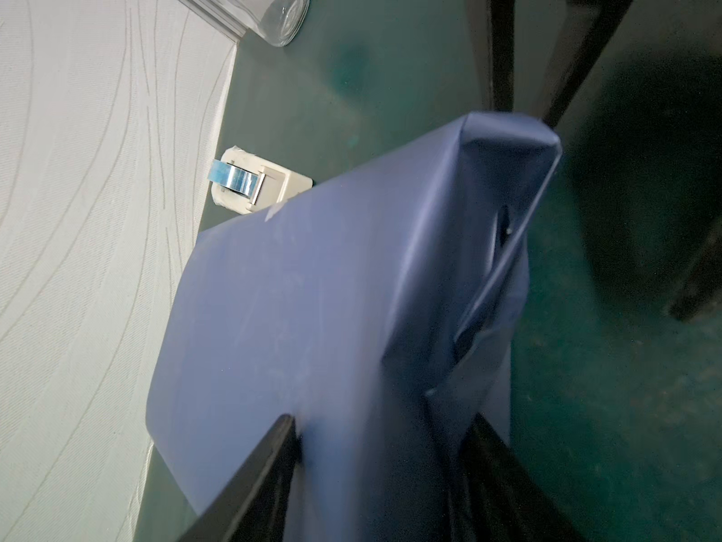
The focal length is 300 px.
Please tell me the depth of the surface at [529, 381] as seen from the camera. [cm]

~12.0cm

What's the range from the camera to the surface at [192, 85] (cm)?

~54.1cm

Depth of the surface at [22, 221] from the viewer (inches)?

~15.0in

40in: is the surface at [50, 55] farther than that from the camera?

no

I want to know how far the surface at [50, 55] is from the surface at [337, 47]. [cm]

~40.9cm

